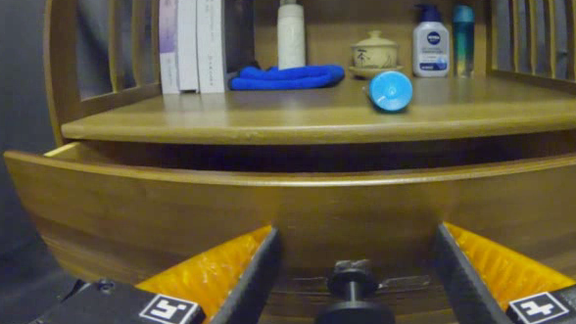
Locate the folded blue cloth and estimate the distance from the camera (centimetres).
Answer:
287,77, 39.9 cm
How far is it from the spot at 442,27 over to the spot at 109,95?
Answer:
49.6 cm
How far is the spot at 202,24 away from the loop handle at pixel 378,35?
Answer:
not in the image
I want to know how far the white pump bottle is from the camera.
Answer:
44.9 cm
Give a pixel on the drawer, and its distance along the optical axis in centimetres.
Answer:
134,210, 17.0 cm
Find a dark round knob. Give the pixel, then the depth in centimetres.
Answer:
354,310, 11.4 cm
